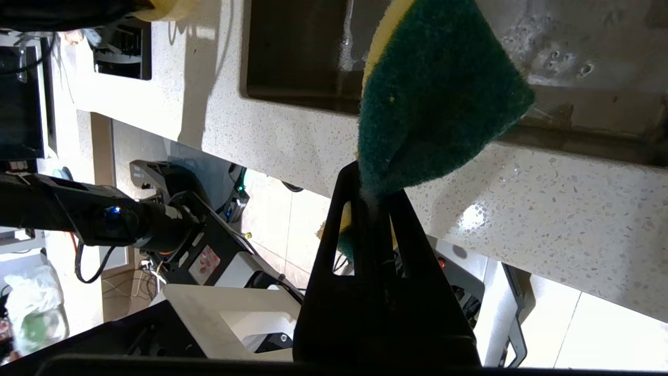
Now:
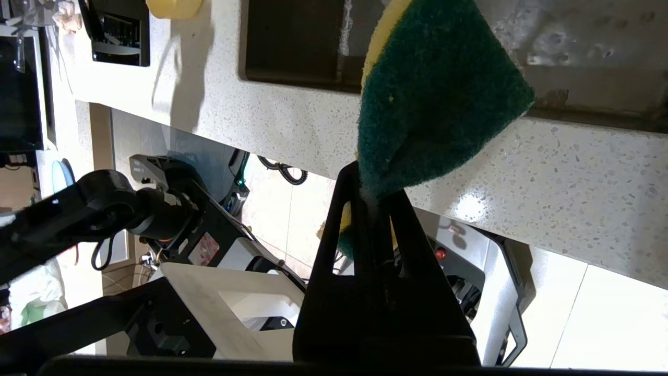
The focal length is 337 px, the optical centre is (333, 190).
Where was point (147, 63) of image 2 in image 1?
[148, 77]
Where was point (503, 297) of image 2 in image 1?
[503, 308]
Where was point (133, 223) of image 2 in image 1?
[134, 236]
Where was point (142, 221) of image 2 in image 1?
[143, 235]
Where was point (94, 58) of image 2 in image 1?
[96, 70]
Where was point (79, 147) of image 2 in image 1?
[80, 156]
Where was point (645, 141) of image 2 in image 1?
[642, 175]
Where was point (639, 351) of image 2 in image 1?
[639, 363]
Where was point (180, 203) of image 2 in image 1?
[181, 216]
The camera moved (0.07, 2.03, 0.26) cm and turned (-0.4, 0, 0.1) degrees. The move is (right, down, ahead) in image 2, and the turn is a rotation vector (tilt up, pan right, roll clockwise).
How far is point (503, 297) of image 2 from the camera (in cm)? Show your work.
Match in image 1: (503, 308)
Lens distortion: small
Corrected for the turn = (503, 308) rotated by (0.4, 0, -0.1) degrees = (503, 305)
Shift in y = 305 - 297 = 8 px, too small to triangulate
Estimated depth: about 87.1 cm
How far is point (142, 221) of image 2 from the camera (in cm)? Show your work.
Match in image 1: (143, 235)
Lens distortion: small
Corrected for the turn = (143, 235) rotated by (0.4, 0, -0.1) degrees = (143, 233)
Shift in y = 233 - 221 = 12 px
Pixels from centre = 233 - 190 = 43 px
Depth = (focal length * move down - pixels from centre * move ahead) / shift = (337 * 2.03 - 43 * 0.26) / 12 = (684.11 - 11.18) / 12 = 672.93 / 12 = 56.1 cm
